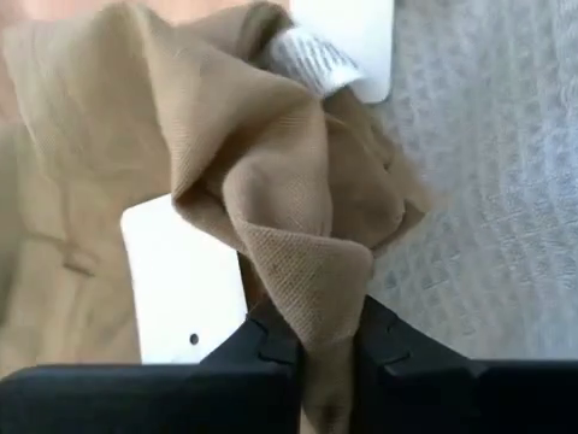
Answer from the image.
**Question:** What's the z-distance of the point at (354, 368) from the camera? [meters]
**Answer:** 0.070 m

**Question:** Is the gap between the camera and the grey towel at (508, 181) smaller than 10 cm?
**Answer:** no

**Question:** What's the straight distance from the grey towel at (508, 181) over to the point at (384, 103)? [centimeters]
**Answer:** 5.2 cm

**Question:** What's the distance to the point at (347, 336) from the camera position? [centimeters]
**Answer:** 7.1 cm

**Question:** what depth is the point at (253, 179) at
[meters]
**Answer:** 0.092 m

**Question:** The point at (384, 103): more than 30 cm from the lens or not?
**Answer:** no

